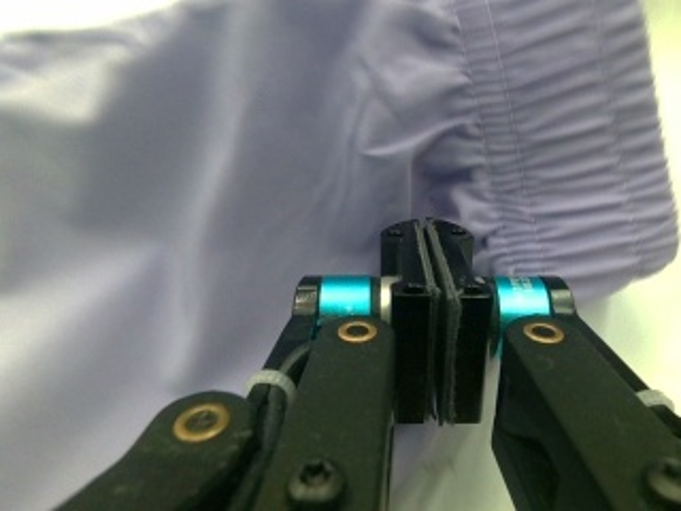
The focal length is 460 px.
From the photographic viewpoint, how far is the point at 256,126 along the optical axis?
0.177 metres

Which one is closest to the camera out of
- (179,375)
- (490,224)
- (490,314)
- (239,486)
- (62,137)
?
(239,486)

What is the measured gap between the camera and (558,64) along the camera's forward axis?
0.124 m

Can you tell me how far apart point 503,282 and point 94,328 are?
6.00 inches

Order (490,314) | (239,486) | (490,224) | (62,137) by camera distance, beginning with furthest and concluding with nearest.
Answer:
(62,137) > (490,224) > (490,314) > (239,486)

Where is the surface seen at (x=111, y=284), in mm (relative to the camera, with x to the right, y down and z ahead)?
(-85, 11, 181)

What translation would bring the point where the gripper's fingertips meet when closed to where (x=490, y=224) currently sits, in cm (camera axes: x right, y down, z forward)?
(2.4, -1.6, 2.0)

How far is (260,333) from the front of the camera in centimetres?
17.1

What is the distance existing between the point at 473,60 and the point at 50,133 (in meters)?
0.165

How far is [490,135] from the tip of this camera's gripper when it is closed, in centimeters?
5.5

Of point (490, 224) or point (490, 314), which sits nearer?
point (490, 314)

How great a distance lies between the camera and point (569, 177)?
0.129m

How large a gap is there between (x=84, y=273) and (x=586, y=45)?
0.615 ft

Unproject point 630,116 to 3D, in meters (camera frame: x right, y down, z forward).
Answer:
(0.081, -0.039, 0.121)

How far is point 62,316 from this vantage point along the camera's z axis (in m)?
0.179

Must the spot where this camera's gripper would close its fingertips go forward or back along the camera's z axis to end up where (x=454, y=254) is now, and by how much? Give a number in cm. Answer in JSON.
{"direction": "back", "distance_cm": 1.8}

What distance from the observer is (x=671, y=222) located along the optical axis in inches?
4.66

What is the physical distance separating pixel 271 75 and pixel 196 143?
0.039 m

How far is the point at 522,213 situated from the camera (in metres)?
0.132

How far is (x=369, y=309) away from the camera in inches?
3.44

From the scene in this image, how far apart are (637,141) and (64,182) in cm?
20.2

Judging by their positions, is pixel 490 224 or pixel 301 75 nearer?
pixel 490 224

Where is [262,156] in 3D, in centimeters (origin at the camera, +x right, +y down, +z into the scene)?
(-2.9, -3.7, 17.6)

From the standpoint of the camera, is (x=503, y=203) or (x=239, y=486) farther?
(x=503, y=203)

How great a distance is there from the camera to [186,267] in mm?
177

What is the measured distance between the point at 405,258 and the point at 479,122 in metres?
0.064

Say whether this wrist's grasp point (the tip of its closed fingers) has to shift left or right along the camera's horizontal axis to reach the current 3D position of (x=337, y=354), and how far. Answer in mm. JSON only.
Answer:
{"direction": "left", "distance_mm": 20}
